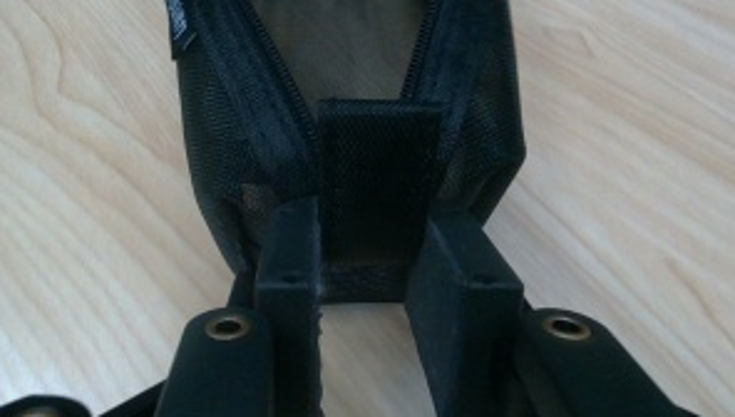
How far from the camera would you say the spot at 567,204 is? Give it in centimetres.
17.6 centimetres or so.
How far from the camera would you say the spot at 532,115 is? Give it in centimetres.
19.7 centimetres or so.
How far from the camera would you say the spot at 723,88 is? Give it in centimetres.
20.6 centimetres or so.
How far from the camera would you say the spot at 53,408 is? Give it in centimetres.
5.7 centimetres or so.
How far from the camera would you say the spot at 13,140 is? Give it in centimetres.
18.5 centimetres or so.
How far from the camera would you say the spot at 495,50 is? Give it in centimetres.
10.7 centimetres or so.
